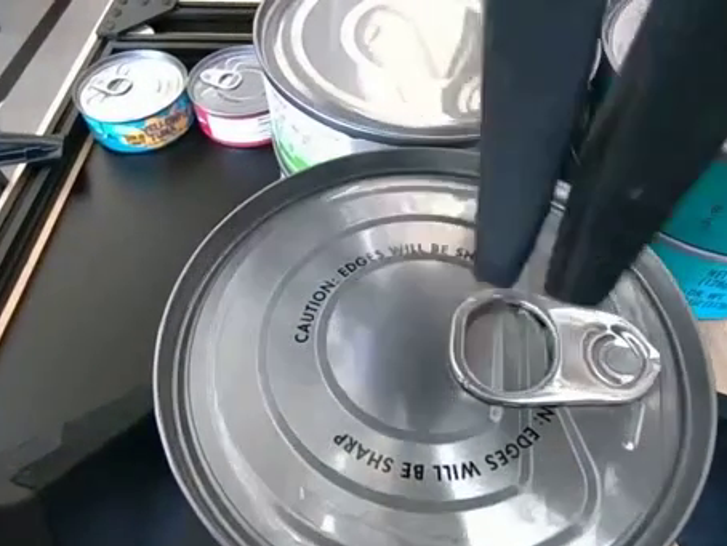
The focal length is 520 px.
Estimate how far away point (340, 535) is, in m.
0.074
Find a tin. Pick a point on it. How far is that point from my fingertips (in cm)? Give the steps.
Where the fingertips would meet: at (417, 383), depth ≈ 11.0 cm
Tin: at (132, 101), depth ≈ 37.6 cm
Forward = object depth − fingertip depth = 37.6 − 11.0 = 26.6 cm
Right of the fingertips ≈ -18.3 cm
Down from the fingertips ≈ -15.9 cm
Total distance = √(forward² + right² + down²) = √(26.6² + (-18.3)² + (-15.9)²) = 36.0 cm
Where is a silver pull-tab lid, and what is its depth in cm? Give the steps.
Location: (606, 359)
Opposite edges: (450, 347), (652, 347)
Apparent span = 652 − 450 = 202 px
Real span ≈ 3.2 cm
Depth = focal length × real span / apparent span = 520 × 3.2 / 202 = 8.2 cm
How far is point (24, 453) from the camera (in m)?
0.066
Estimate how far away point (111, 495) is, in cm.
7.0
